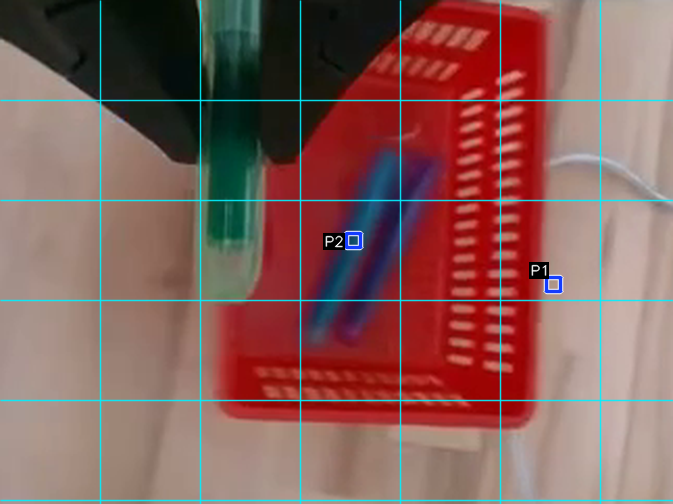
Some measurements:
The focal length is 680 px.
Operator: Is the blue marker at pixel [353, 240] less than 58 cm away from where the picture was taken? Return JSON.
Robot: {"value": true}
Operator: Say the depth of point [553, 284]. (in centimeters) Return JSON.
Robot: {"value_cm": 31.3}
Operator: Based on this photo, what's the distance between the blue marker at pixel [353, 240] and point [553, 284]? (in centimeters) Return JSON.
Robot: {"value_cm": 9.9}
